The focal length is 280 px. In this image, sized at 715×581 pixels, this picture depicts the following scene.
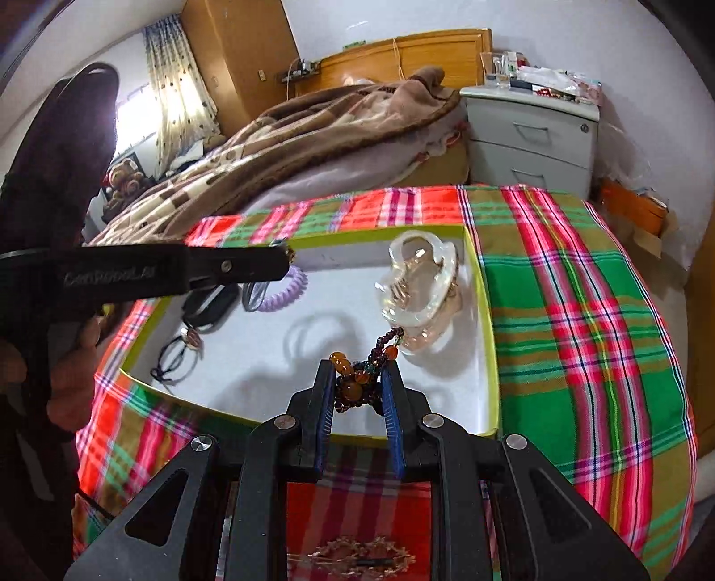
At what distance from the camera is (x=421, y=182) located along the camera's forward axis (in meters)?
0.68

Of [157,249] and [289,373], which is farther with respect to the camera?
[289,373]

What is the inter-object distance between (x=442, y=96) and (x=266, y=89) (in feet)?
4.84

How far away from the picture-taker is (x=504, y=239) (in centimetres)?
21.4

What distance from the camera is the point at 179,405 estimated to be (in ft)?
0.56

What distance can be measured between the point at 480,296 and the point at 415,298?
39mm

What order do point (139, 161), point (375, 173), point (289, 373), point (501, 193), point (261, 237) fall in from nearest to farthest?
point (289, 373) < point (501, 193) < point (261, 237) < point (375, 173) < point (139, 161)

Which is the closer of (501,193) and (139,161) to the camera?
(501,193)

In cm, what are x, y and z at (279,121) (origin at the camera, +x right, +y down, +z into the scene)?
(-35.3, -83.3, 105.2)

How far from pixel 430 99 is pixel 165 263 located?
850 millimetres

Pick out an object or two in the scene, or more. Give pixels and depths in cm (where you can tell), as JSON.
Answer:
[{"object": "purple coil hair tie", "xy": [286, 291]}, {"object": "plaid cloth", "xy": [581, 313], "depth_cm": 14.5}, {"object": "gold ornate hair clip", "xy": [353, 559]}]

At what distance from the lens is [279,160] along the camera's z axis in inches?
20.68

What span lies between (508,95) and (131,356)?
2.926ft

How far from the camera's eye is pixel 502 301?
175mm

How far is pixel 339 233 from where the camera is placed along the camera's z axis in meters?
0.22

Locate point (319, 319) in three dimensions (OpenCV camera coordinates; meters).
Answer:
(-0.027, 0.014, 0.200)

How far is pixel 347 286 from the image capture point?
0.22 metres

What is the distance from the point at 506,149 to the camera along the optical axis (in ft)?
1.99
